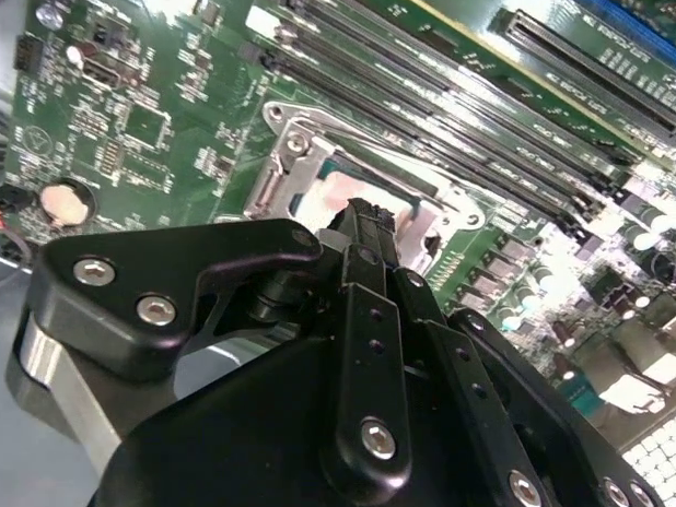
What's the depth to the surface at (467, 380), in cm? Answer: I'd estimate 8.5 centimetres.
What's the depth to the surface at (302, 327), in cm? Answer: 11.2 centimetres from the camera.
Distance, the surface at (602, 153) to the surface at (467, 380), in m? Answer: That's roughly 0.127 metres.
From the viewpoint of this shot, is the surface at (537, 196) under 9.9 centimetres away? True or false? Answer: False
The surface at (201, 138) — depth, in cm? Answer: Estimated at 17.6 centimetres.
